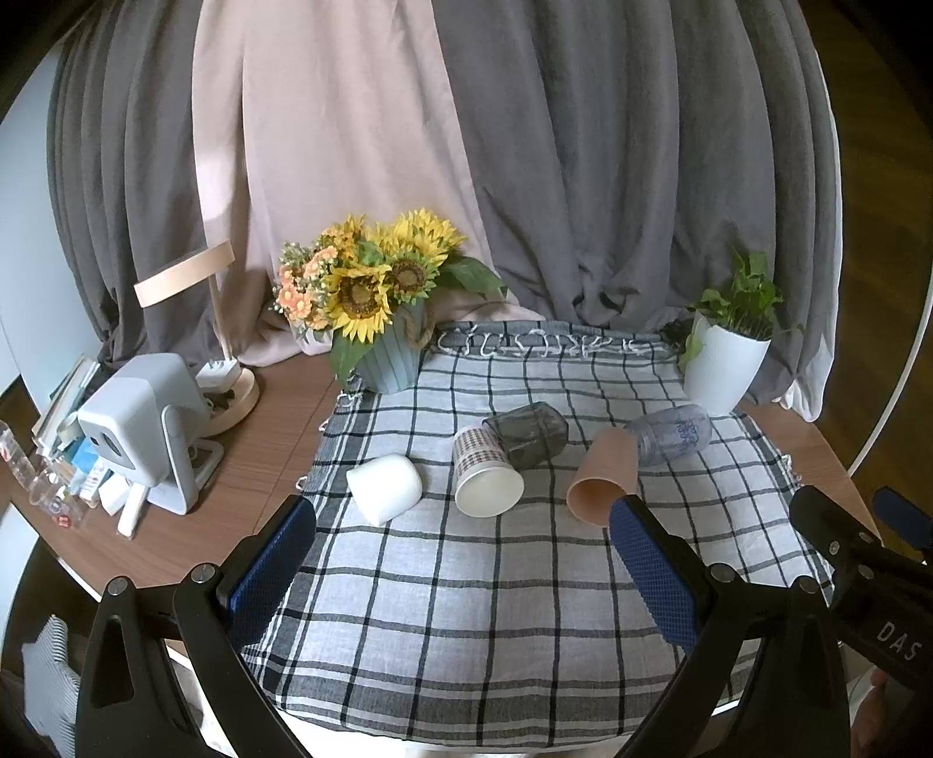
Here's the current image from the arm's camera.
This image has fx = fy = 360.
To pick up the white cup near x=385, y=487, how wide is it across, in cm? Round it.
About 7cm across.

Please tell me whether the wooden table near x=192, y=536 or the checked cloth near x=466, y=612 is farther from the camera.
The wooden table lies farther out.

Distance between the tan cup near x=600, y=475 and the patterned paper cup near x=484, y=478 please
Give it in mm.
approx 117mm

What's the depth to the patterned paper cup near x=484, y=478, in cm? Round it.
That's 35cm.

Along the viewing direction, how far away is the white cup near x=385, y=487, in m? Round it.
The white cup near x=385, y=487 sits about 0.35m away.

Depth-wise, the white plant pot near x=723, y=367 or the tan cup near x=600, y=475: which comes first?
The tan cup is closer to the camera.

